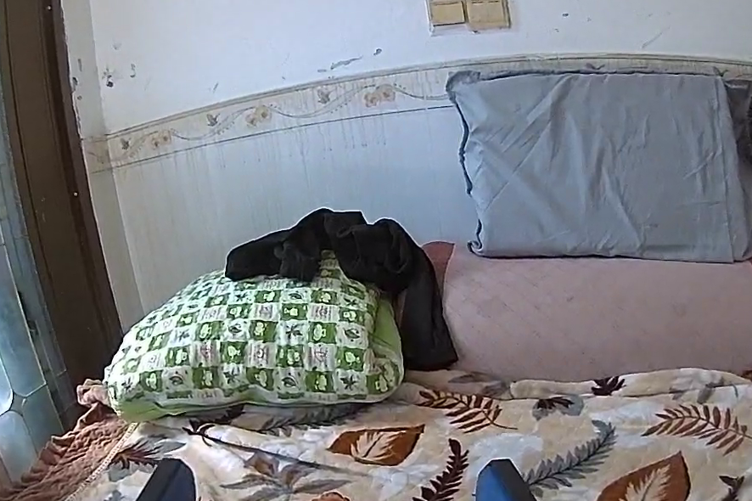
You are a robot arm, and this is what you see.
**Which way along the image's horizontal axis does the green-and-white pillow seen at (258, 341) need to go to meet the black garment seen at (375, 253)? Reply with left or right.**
Right.

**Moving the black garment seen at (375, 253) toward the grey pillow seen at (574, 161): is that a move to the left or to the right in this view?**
Right.

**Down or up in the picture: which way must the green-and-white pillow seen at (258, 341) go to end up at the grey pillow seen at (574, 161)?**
Up.

